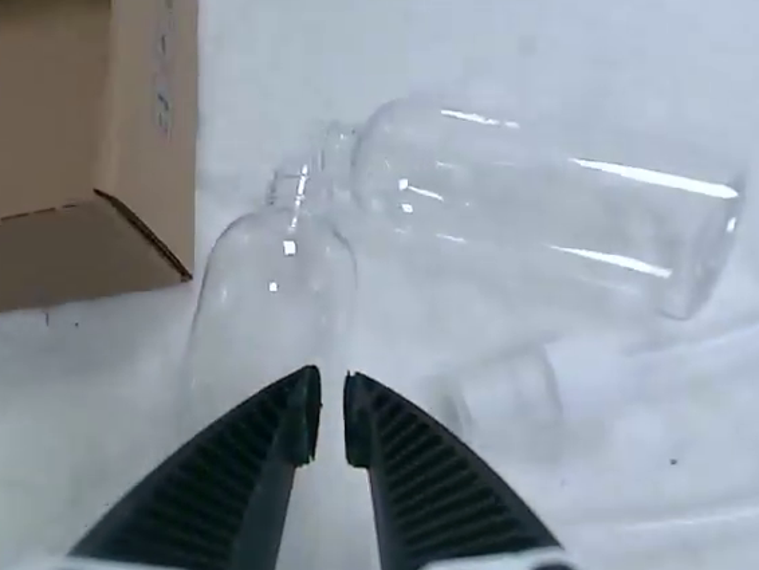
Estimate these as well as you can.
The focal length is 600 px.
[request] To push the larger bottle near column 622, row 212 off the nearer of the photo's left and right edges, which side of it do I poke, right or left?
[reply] left
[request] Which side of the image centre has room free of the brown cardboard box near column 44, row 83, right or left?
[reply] right
